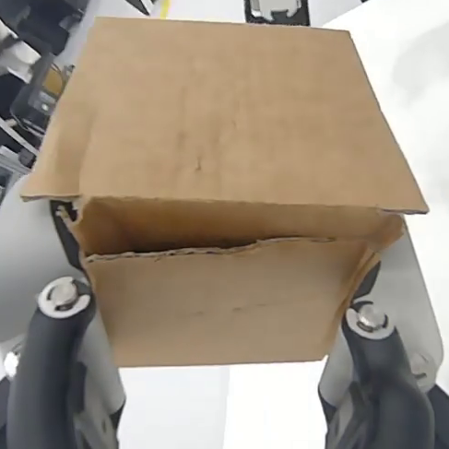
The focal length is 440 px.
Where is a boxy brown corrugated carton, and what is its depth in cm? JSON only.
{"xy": [236, 174], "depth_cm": 9.2}
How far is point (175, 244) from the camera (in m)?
0.100
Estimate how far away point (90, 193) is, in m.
0.087
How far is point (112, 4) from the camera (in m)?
3.935
